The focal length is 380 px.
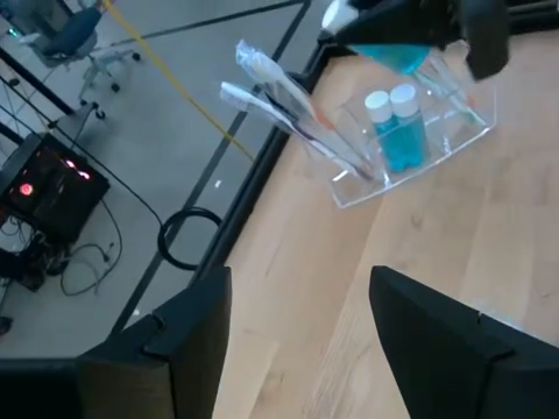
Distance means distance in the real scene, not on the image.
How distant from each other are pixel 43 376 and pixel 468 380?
0.06 m

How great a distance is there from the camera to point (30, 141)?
83.83 inches

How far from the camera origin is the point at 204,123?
7.595 ft

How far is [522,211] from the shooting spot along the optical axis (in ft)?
1.10

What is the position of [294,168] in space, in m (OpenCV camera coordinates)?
(0.018, -0.053, 0.490)

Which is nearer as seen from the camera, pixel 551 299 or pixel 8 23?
pixel 551 299

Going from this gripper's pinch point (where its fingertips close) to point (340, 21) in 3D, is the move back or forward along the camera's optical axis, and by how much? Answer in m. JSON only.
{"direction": "forward", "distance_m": 0.188}

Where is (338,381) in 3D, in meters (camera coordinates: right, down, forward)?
(0.050, 0.148, 0.324)

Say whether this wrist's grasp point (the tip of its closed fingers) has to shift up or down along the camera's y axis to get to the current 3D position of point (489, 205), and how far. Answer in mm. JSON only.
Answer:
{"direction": "up", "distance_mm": 24}

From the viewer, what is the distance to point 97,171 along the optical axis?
92.51 inches

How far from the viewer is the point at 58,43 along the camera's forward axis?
298.3 cm

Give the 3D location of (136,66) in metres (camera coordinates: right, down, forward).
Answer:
(-1.298, -1.294, 3.366)

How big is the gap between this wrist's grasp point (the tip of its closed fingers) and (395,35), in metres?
0.25

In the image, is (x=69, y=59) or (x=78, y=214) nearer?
(x=78, y=214)

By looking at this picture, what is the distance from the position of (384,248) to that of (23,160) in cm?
228.7

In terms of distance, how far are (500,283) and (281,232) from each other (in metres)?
0.22

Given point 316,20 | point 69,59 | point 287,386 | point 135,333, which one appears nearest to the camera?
point 135,333

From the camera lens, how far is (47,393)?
1.38 inches

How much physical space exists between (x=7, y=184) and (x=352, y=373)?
7.448 ft

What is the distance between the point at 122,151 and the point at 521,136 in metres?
2.61

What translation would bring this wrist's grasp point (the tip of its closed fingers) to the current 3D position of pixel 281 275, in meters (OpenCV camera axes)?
(-0.004, 0.051, 0.300)

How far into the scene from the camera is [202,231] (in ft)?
5.43

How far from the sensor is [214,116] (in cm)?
231.1

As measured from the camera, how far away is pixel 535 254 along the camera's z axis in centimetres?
31.3

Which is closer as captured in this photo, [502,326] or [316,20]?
[502,326]

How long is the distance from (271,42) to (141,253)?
1.61 m

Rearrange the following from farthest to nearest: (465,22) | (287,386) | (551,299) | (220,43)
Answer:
(220,43) > (287,386) > (551,299) > (465,22)
